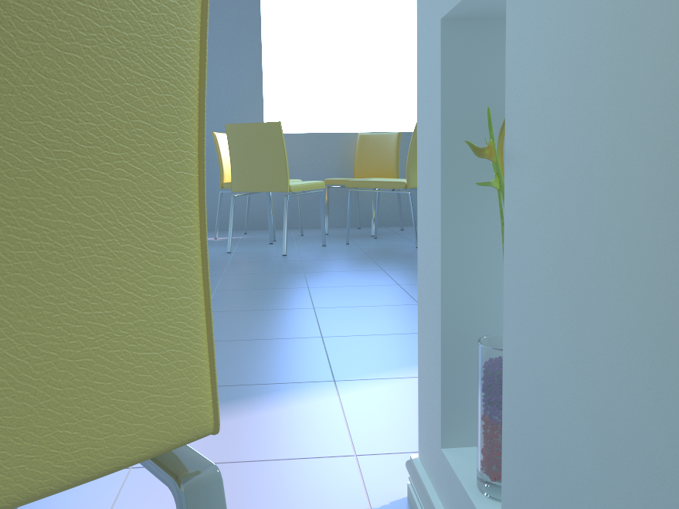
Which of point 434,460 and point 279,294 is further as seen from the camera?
point 279,294

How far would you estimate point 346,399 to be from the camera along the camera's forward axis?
1369 millimetres

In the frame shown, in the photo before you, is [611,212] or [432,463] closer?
[611,212]

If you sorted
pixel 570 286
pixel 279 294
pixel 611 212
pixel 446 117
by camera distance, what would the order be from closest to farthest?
pixel 611 212, pixel 570 286, pixel 446 117, pixel 279 294

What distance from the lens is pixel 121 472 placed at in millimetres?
1059

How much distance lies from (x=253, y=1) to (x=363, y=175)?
4.85ft

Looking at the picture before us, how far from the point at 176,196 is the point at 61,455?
0.12 meters

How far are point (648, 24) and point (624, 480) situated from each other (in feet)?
0.79

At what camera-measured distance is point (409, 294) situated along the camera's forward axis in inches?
97.0

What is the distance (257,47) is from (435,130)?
4.42m

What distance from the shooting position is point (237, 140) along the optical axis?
3644mm

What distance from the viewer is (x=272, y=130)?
139 inches

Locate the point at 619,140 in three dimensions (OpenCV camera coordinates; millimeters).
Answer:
(152, -62, 370)

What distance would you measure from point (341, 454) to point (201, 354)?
2.72 feet

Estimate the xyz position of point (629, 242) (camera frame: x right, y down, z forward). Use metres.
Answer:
(0.15, -0.01, 0.36)

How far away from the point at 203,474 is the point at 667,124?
0.92 feet

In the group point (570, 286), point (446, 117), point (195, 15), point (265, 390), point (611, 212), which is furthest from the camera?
point (265, 390)

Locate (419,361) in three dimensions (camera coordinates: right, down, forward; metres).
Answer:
(0.11, 0.14, 0.92)

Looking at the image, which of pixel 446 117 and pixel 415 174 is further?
pixel 415 174

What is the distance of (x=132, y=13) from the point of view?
0.90 feet

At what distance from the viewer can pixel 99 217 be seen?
0.92ft

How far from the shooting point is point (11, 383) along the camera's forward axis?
0.84ft

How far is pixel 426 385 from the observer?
0.88m
